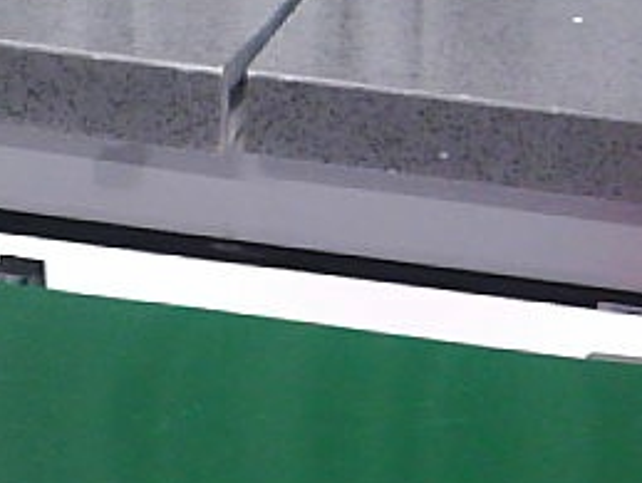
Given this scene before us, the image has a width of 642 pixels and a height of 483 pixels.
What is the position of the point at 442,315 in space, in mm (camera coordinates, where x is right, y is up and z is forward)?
(55, -34, 549)

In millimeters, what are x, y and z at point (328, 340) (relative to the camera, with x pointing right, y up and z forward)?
(2, -31, 377)

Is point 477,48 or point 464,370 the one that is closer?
point 464,370

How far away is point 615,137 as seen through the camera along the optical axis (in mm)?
515

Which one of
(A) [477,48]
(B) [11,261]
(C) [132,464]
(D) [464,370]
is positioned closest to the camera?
(C) [132,464]

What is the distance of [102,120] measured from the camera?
1.809 feet

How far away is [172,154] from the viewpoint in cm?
56.7

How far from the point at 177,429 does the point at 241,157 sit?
24.8 cm

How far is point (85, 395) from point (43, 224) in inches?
10.60

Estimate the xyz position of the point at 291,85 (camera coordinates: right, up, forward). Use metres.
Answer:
(-0.013, 0.067, 0.532)

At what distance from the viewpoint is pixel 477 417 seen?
34.4 centimetres

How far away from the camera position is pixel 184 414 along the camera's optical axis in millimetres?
337

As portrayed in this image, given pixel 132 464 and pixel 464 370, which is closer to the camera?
pixel 132 464

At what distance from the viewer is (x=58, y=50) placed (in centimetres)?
54.4

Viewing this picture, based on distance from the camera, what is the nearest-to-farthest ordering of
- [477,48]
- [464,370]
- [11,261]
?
[464,370]
[11,261]
[477,48]

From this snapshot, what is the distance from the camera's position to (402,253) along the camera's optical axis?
0.576 m

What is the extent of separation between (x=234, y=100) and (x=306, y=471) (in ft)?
0.851

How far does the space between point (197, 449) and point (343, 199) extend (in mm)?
258

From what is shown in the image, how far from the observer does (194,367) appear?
0.358m

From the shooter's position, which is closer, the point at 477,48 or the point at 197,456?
the point at 197,456

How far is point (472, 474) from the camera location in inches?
12.58

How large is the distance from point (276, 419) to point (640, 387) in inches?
4.41

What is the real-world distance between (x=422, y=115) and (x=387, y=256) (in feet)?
0.266
